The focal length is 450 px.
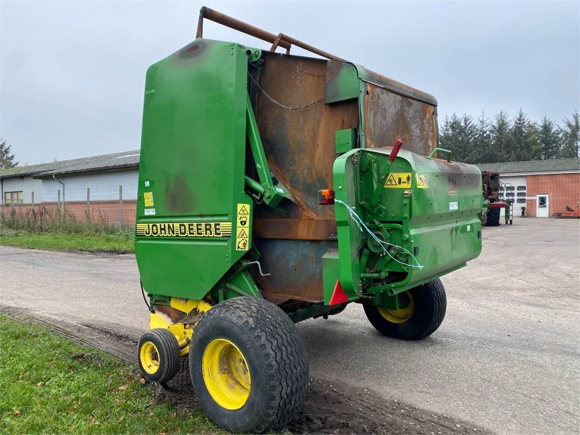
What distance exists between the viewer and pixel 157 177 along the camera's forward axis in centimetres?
410

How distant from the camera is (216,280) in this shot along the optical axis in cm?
362

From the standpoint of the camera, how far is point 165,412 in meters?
3.38

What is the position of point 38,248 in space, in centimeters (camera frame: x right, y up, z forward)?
(-785, -98, 1422)

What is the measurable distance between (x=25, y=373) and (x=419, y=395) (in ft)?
11.3

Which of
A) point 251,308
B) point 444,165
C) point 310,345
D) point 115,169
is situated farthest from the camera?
point 115,169

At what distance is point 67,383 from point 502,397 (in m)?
3.61

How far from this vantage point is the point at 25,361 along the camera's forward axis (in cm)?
429

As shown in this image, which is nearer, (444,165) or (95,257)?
(444,165)

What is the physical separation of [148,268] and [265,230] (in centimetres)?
128

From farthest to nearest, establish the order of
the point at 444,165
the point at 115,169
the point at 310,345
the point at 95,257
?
the point at 115,169, the point at 95,257, the point at 310,345, the point at 444,165

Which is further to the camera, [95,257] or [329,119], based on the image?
[95,257]

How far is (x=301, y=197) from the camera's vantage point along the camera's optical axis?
3.64 meters

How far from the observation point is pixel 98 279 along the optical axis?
8852 millimetres

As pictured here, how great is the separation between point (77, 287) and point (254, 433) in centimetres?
613

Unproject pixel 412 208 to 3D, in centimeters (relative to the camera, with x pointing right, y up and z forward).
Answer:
(85, 6, 316)

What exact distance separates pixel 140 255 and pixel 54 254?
10023 mm

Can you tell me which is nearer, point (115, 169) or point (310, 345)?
point (310, 345)

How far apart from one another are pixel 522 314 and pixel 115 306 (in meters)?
5.76

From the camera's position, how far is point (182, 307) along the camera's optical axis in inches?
161

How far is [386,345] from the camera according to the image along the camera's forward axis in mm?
4922

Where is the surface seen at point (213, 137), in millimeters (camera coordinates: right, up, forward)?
(-615, 638, 3645)

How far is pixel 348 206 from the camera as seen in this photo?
3.05m
